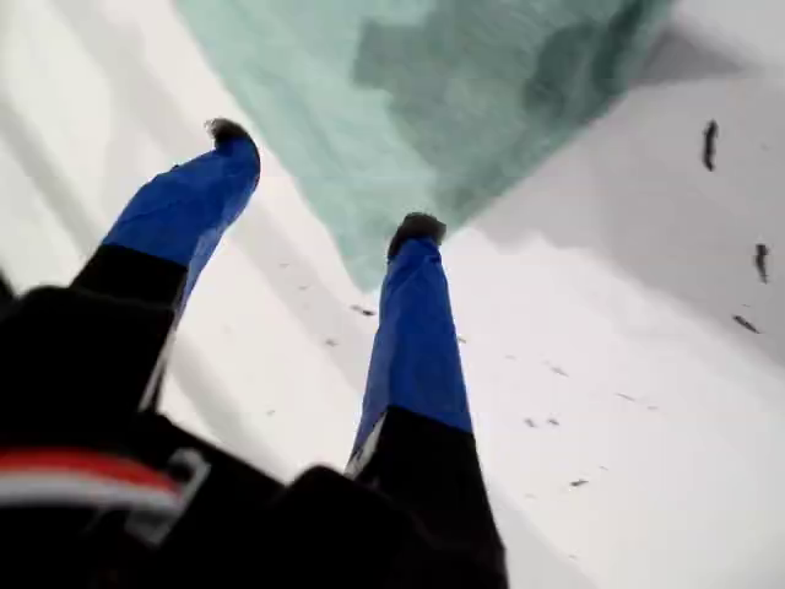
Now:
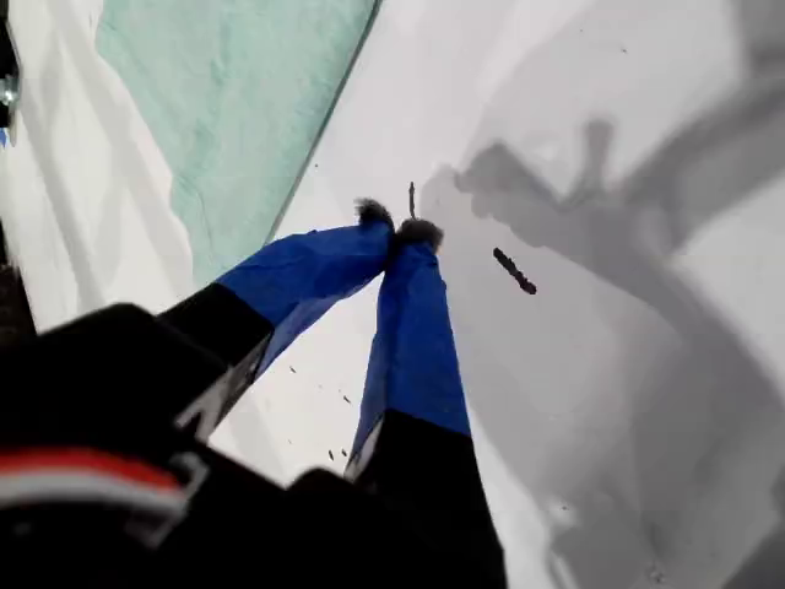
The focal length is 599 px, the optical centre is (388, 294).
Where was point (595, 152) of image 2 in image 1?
out of view
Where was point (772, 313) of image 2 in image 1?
out of view
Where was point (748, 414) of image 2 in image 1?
out of view
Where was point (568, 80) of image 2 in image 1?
out of view
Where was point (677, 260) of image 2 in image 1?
out of view
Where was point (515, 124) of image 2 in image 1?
out of view
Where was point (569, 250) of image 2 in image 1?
out of view
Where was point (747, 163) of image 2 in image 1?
out of view
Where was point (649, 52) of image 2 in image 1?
out of view
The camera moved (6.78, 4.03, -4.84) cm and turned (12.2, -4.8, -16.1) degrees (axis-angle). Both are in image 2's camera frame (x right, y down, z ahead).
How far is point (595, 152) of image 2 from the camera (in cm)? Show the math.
Match in image 1: out of view, so can't triangulate
Depth by eye ≈ 13.6 cm
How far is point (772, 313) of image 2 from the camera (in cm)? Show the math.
Match in image 1: out of view, so can't triangulate
Depth by eye ≈ 11.9 cm
